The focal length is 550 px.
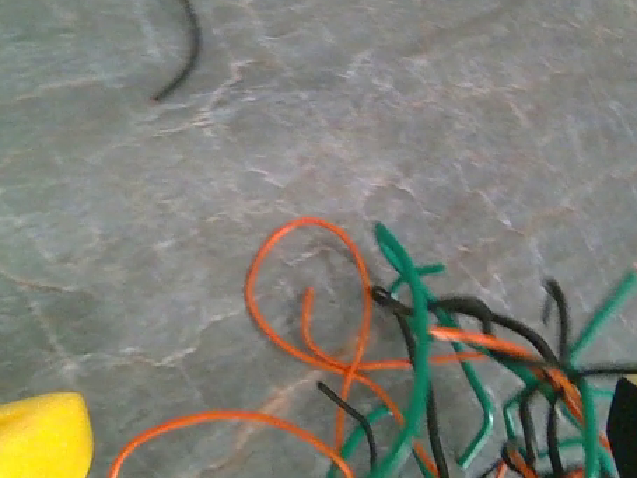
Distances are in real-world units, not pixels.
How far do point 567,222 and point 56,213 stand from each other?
19.2 centimetres

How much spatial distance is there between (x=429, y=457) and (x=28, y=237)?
13.9 centimetres

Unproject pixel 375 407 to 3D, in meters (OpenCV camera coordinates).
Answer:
(0.019, 0.054, 0.179)

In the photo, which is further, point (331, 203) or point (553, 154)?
point (553, 154)

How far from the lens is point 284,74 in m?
0.181

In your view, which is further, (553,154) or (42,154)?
(553,154)

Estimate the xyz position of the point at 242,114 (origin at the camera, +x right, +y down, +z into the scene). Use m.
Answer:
(-0.024, -0.040, 0.173)

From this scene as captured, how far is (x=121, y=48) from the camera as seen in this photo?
16.0 centimetres

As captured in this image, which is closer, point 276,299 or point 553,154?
point 276,299

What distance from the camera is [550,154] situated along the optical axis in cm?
22.9

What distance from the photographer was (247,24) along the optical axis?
178 millimetres

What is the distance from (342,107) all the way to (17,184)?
102mm

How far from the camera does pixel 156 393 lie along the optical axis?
0.153 metres

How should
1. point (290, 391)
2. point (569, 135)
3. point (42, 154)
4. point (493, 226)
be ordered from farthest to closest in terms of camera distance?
1. point (569, 135)
2. point (493, 226)
3. point (290, 391)
4. point (42, 154)

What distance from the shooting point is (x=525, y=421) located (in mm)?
184

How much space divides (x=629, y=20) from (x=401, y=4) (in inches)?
5.61

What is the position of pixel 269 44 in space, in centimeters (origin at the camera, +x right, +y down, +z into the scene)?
(-1.6, -6.5, 18.0)

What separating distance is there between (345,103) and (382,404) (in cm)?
10.2

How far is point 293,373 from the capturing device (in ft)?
0.558

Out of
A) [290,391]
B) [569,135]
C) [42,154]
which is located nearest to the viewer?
[42,154]

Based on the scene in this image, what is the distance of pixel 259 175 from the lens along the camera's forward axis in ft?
0.568

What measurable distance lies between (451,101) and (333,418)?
0.124m

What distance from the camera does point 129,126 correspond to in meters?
0.158
